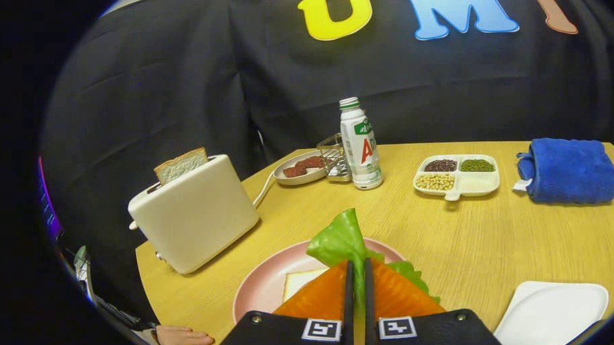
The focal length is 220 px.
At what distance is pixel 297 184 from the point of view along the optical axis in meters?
0.545

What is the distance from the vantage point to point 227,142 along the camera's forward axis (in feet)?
3.435

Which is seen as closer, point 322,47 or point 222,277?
point 222,277

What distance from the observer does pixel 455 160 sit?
0.381m

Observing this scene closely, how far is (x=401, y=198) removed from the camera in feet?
1.148

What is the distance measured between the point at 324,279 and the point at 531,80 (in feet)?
2.538

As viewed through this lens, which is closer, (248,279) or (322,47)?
(248,279)

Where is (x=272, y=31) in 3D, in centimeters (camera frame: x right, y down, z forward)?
(-21.6, -75.0, 82.8)

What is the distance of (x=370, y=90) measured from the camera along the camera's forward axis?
0.693m

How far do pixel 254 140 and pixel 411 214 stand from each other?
3.305 ft

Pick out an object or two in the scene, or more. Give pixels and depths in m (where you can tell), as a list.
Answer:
- bread (301,281)
- bench (528,239): 0.149 m
- lettuce (342,239): 0.153 m
- blue towel (568,171)
- toaster (194,216): 0.326 m
- pink plate (261,283): 0.236 m

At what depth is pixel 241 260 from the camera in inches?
13.04

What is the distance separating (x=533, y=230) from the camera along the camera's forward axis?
0.155 meters

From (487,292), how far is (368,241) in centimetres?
14.9

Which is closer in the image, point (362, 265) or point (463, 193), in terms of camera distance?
point (362, 265)

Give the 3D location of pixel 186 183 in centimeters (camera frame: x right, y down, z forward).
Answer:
(-19.6, 1.9, 31.5)

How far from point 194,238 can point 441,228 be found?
0.387m

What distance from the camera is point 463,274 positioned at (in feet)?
0.541
